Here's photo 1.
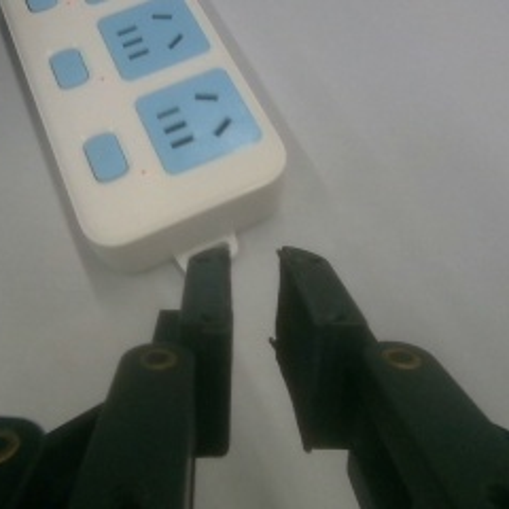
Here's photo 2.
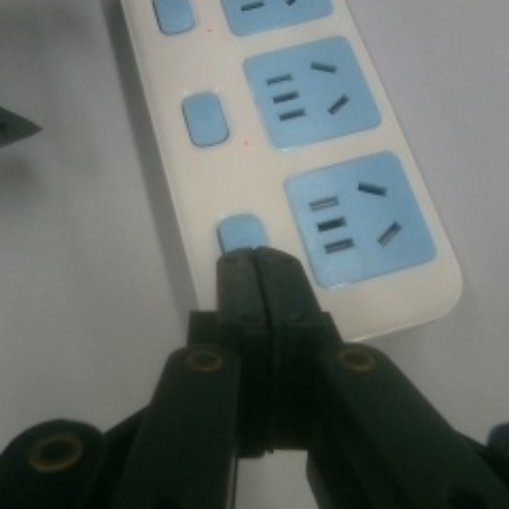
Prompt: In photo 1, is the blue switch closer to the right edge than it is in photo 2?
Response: no

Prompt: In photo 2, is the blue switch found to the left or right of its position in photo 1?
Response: right

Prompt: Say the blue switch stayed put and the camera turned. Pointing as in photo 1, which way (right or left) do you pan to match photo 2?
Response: left

